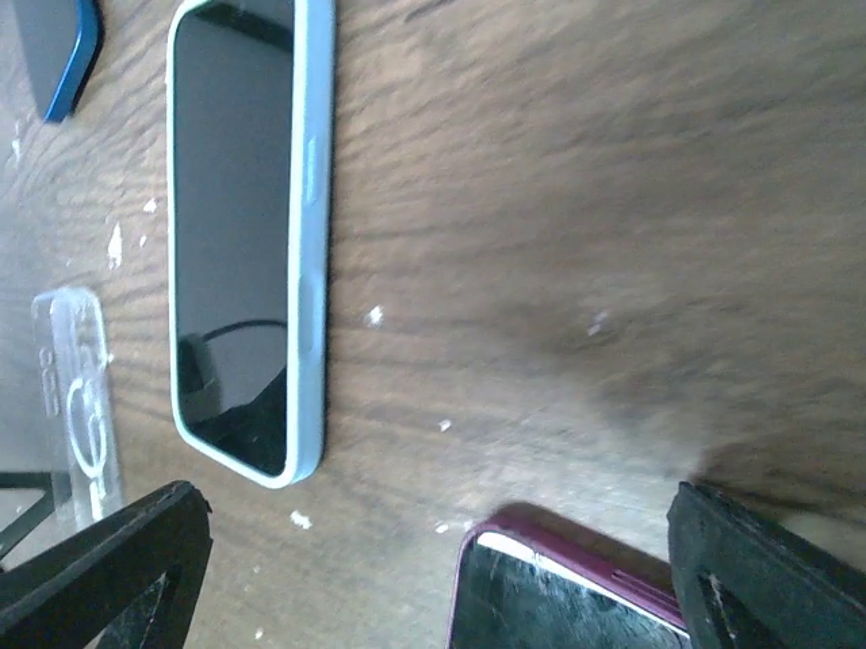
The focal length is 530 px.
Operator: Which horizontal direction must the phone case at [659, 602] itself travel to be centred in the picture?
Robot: left
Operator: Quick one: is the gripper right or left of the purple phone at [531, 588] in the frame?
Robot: left
